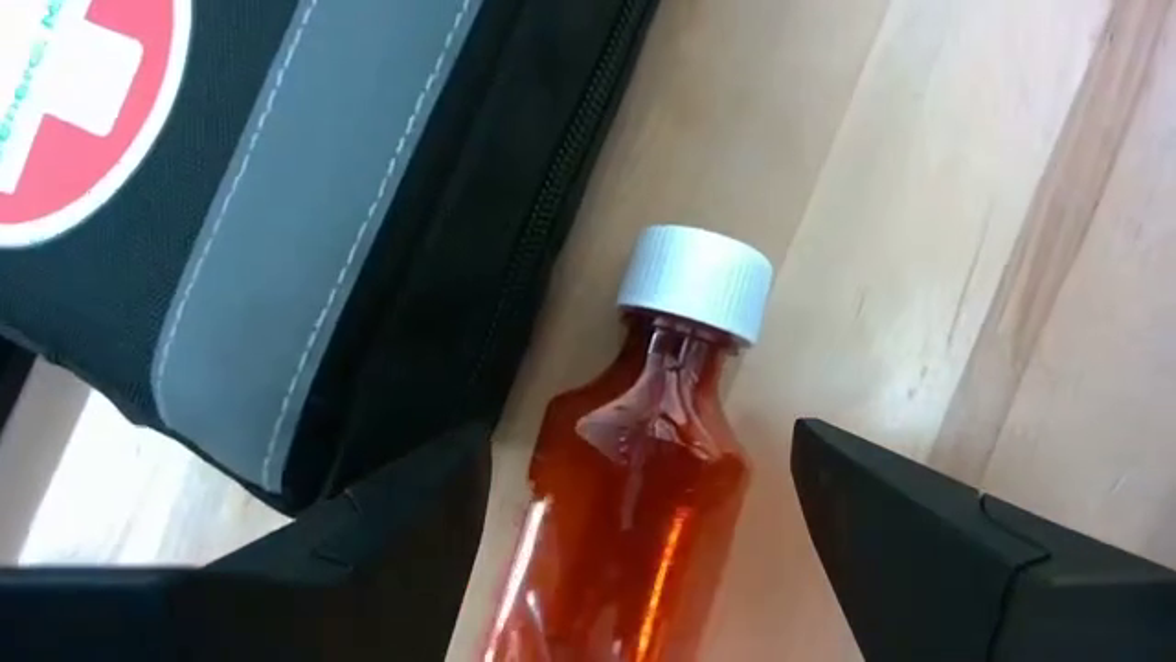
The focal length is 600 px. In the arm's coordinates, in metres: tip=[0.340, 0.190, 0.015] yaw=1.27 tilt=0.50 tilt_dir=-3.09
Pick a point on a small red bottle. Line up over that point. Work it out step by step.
Small red bottle: pixel (633, 488)
Spot straight below the gripper: (650, 439)
Offset right in the picture ≈ -0.003 m
Offset up in the picture ≈ -0.009 m
Picture right, in the arm's axes = (cos(yaw), sin(yaw)) = (cos(1.27), sin(1.27)) = (0.296, 0.955)
Picture up, in the arm's axes = (-sin(yaw), cos(yaw)) = (-0.955, 0.296)
Move = offset right · picture right + offset up · picture up = -0.003 · (0.296, 0.955) + (-0.009) · (-0.955, 0.296) = (0.008, -0.006) m
New position = tip + move = (0.340, 0.190) + (0.008, -0.006) = (0.348, 0.184) m
Length of the move = √(0.008² + (-0.006)²) = 0.010 m
Lined up to begin with (within 0.02 m)? 0.010 < 0.02, so yes
